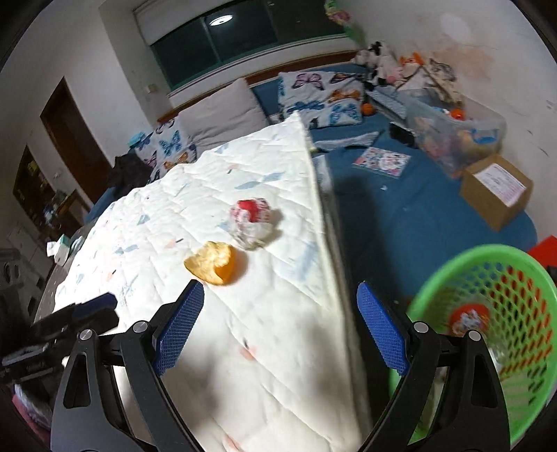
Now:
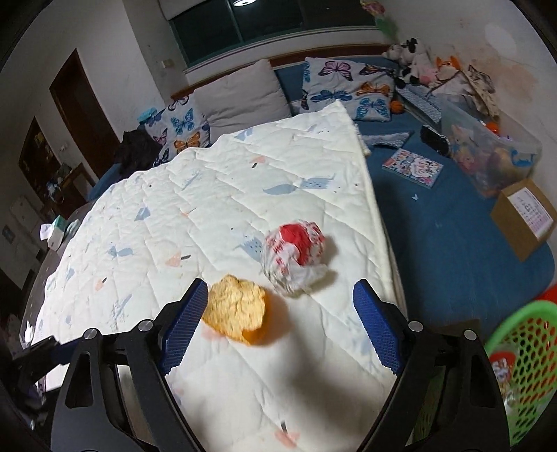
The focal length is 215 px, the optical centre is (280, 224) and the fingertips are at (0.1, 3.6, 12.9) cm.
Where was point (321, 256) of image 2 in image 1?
[269, 220]
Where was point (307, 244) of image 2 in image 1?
[256, 210]
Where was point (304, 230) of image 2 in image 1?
[254, 202]
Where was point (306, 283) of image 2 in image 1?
[259, 237]
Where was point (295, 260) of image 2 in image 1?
[248, 219]
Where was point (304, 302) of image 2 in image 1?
[259, 252]
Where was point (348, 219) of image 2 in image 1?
[293, 197]
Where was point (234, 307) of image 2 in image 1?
[212, 264]
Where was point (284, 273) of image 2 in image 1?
[241, 229]
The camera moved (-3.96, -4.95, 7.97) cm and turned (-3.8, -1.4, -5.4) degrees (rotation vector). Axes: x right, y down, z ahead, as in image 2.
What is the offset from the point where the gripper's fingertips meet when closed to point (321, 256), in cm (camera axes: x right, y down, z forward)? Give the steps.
In image 1: (269, 220)
Lens distortion: small
Corrected for the turn = (269, 220) rotated by (3.8, 1.4, 5.4) degrees = (275, 205)
Parallax in y = 205 - 256 = -51 px
Pixels from centre = 205 - 224 = -19 px
Depth = (focal length * move down - pixels from centre * move ahead) / parallax = (215 * (-4.95) - (-19) * 7.97) / (-51) = (-1064.25 - (-151.43)) / (-51) = -912.82 / (-51) = 17.9 cm
Right of the camera = (x - centre x) * depth / focal length = (321 - 280) * 17.9 / 215 = 3.4 cm
Down from the camera = (y - centre y) * depth / focal length = (256 - 224) * 17.9 / 215 = 2.7 cm
From the fingertips = (right, down, depth) - fingertips = (3.4, 2.7, 17.9) - (0.1, 3.6, 12.9) = (3.3, -0.9, 5.0) cm
Between the fingers? no
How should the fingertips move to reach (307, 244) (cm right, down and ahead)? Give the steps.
In image 1: (256, 210)
Lens distortion: small
Corrected for the turn = (256, 210) rotated by (3.8, 1.4, 5.4) degrees = (263, 194)
Parallax in y = 194 - 244 = -50 px
Pixels from centre = 194 - 224 = -30 px
Depth = (focal length * move down - pixels from centre * move ahead) / parallax = (215 * (-4.95) - (-30) * 7.97) / (-50) = (-1064.25 - (-239.1)) / (-50) = -825.15 / (-50) = 16.5 cm
Right of the camera = (x - centre x) * depth / focal length = (307 - 280) * 16.5 / 215 = 2.1 cm
Down from the camera = (y - centre y) * depth / focal length = (244 - 224) * 16.5 / 215 = 1.5 cm
From the fingertips = (right, down, depth) - fingertips = (2.1, 1.5, 16.5) - (0.1, 3.6, 12.9) = (2.0, -2.1, 3.6) cm
Between the fingers? no
